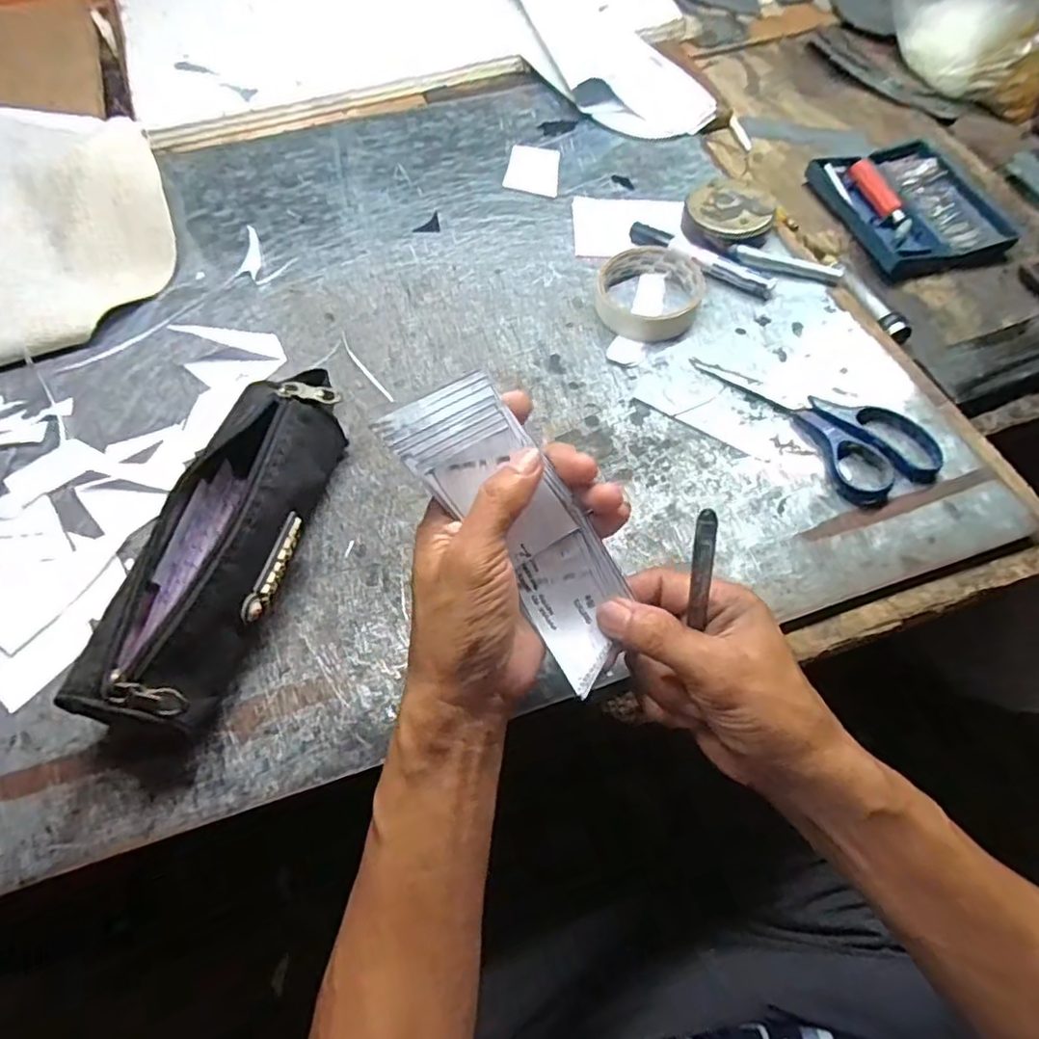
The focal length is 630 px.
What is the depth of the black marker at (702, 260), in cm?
53.4
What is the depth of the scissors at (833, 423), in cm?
45.4
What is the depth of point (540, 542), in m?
0.293
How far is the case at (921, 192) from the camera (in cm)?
59.8
